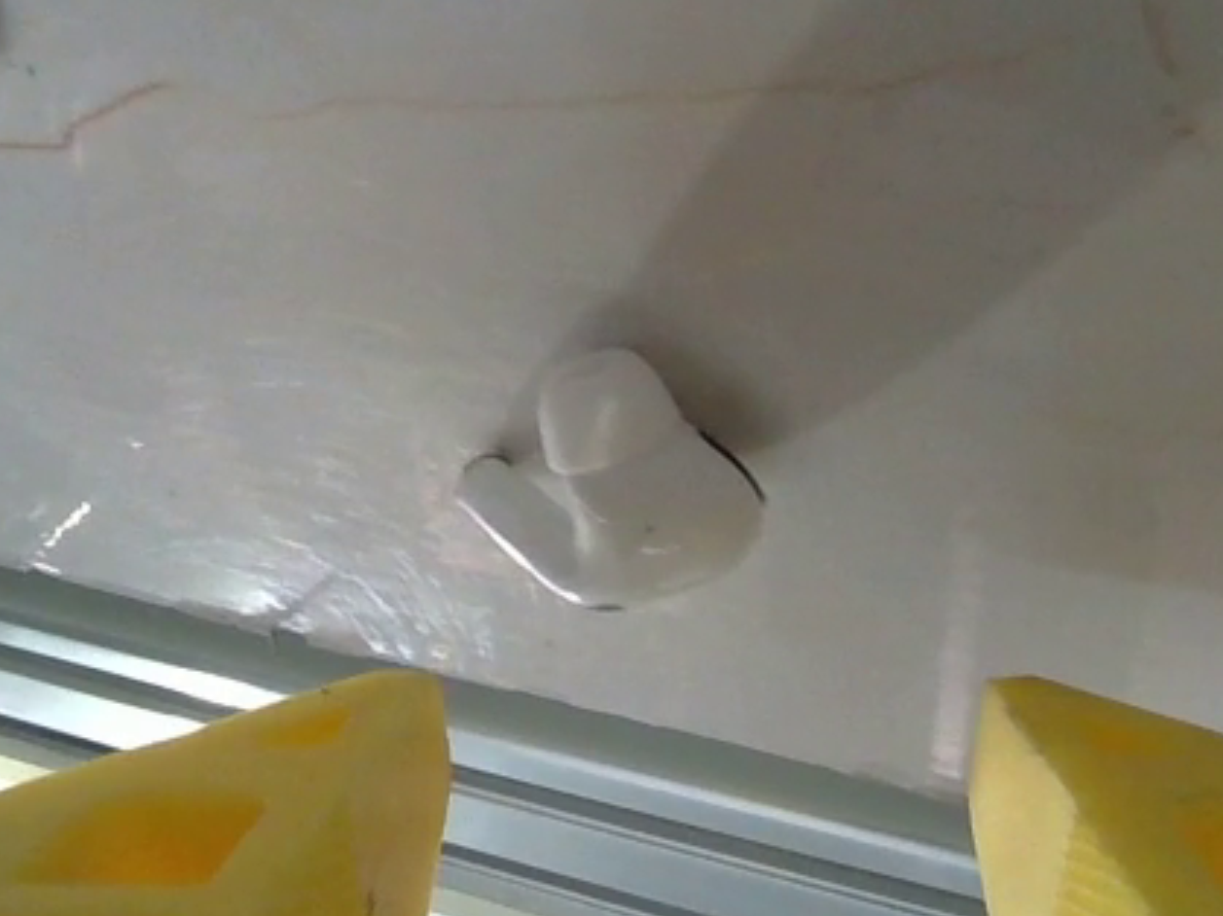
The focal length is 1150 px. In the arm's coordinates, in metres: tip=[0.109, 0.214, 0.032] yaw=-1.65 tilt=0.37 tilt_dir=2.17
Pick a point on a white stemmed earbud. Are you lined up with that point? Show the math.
White stemmed earbud: pixel (617, 488)
Spot straight below the gripper: (776, 530)
Offset right in the image: about -0.012 m
Offset up in the image: about 0.011 m
Image right, in the arm's axes = (cos(yaw), sin(yaw)) = (cos(-1.65), sin(-1.65)) = (-0.079, -0.997)
Image up, in the arm's axes = (-sin(yaw), cos(yaw)) = (0.997, -0.079)
Move = offset right * image right + offset up * image up = -0.012 * (-0.079, -0.997) + 0.011 * (0.997, -0.079) = (0.012, 0.011) m
Goal = tip + move = (0.109, 0.214) + (0.012, 0.011) = (0.121, 0.225) m
Length of the move = sqrt(0.012^2 + 0.011^2) = 0.016 m
Lined up (within 0.02 m)? 0.016 < 0.02, so yes
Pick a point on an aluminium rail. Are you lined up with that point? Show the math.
Aluminium rail: pixel (643, 768)
Spot straight below the gripper: (776, 530)
Offset right in the image: about -0.015 m
Offset up in the image: about -0.053 m
Image right, in the arm's axes = (cos(yaw), sin(yaw)) = (cos(-1.65), sin(-1.65)) = (-0.079, -0.997)
Image up, in the arm's axes = (-sin(yaw), cos(yaw)) = (0.997, -0.079)
Move = offset right * image right + offset up * image up = -0.015 * (-0.079, -0.997) + (-0.053) * (0.997, -0.079) = (-0.052, 0.019) m
Goal = tip + move = (0.109, 0.214) + (-0.052, 0.019) = (0.057, 0.233) m
Length of the move = sqrt((-0.052)^2 + 0.019^2) = 0.055 m
Lined up (within 0.02 m)? 0.055 >= 0.02, so no
